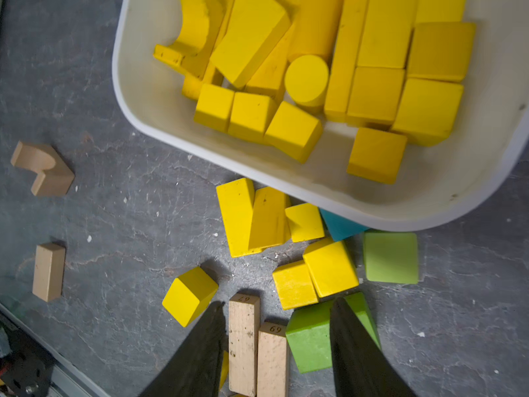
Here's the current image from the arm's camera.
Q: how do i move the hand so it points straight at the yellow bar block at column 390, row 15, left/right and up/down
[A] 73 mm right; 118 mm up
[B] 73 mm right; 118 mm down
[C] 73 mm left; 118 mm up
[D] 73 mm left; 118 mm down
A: A
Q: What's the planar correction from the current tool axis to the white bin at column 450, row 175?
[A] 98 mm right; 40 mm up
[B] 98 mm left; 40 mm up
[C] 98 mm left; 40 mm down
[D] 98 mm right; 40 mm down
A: A
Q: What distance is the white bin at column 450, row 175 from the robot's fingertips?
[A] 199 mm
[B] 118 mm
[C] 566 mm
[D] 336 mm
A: B
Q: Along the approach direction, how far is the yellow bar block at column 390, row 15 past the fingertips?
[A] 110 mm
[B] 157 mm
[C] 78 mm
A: A
